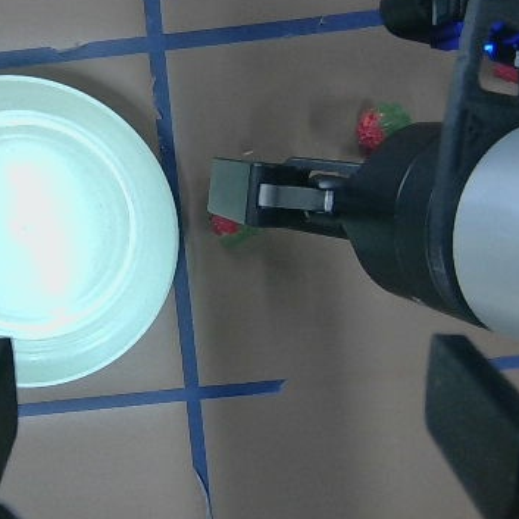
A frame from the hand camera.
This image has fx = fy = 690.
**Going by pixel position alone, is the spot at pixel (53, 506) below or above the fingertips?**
below

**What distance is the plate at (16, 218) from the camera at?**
17.1 inches

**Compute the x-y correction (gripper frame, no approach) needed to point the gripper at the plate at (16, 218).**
4.5 inches to the left / 1.5 inches down

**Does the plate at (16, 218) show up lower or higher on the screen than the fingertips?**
higher

